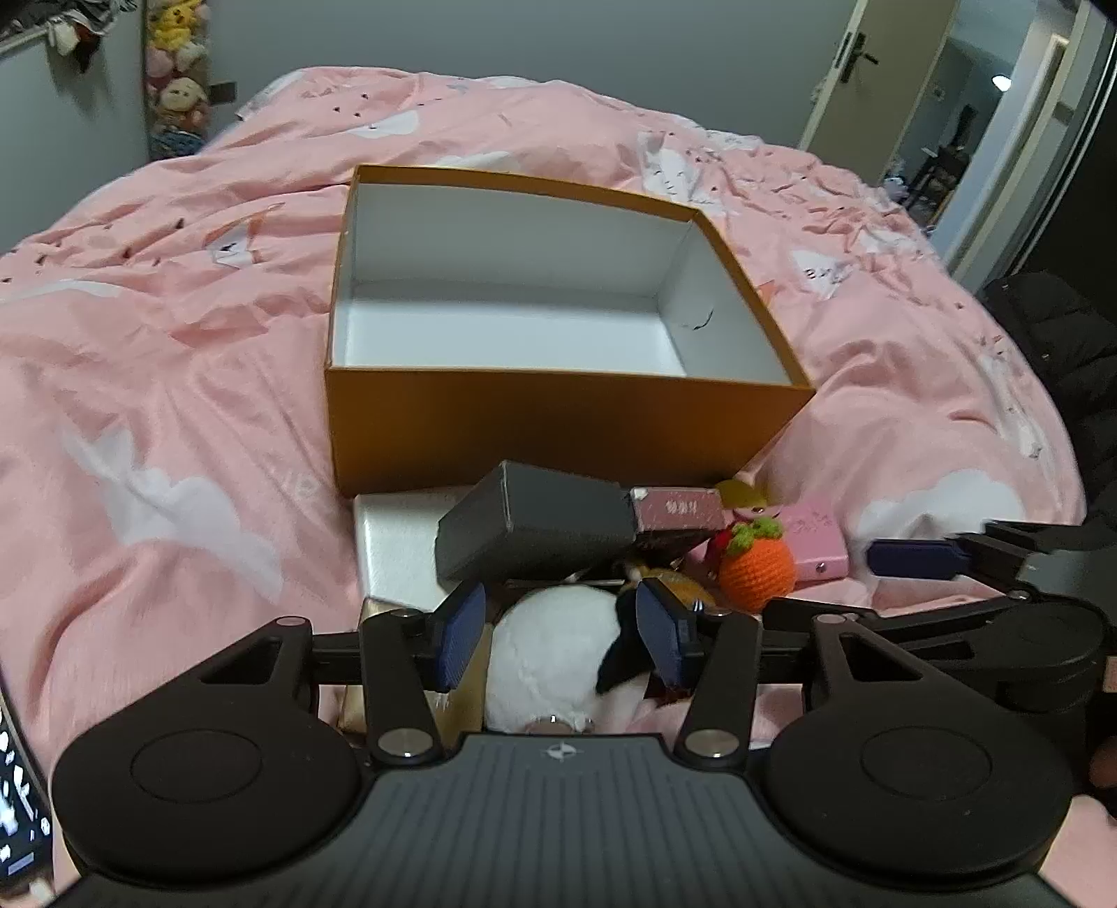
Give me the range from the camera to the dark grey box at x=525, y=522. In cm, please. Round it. That's 22cm.
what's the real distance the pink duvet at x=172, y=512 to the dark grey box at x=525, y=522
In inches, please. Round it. They're about 7in apart.
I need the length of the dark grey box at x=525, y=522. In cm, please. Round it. It's about 10cm long.
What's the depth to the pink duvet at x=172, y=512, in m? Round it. Roughly 0.21m.
